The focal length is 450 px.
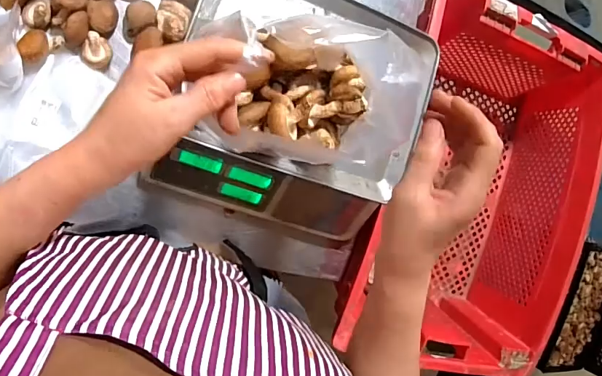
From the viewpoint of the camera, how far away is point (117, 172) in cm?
27.9

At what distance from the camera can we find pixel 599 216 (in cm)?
205.9

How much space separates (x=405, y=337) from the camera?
0.364 m

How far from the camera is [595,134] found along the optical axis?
28.80 inches

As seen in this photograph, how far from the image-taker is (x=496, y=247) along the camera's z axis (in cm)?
98.1

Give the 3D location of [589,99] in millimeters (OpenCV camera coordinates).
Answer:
(593, -153, 757)

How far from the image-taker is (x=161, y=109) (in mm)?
275

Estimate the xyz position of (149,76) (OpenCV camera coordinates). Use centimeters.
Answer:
(-9.8, -7.3, 27.3)

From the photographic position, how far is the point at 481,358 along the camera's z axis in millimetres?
738

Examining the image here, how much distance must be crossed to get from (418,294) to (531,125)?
0.774 metres

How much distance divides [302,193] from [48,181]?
0.388m

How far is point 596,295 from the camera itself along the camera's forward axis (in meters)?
1.681

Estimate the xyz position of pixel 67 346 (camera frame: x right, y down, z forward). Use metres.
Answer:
(-0.124, 0.093, 0.213)

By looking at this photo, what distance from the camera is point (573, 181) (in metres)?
0.774
